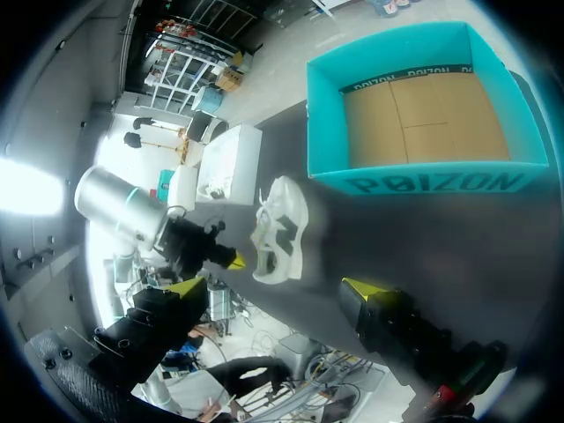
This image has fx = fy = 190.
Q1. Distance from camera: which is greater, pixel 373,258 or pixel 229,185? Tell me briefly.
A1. Pixel 229,185.

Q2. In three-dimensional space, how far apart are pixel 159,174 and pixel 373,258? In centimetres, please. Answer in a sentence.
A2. That's roughly 466.3 centimetres.

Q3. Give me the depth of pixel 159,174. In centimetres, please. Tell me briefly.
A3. 376.2 centimetres, roughly.

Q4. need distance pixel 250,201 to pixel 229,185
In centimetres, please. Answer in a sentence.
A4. I get 10.6 centimetres.

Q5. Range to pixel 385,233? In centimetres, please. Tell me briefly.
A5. Around 32.8 centimetres.

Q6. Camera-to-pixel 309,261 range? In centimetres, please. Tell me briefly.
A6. Somewhere near 46.2 centimetres.

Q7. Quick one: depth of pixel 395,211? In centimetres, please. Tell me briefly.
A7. Close to 31.6 centimetres.

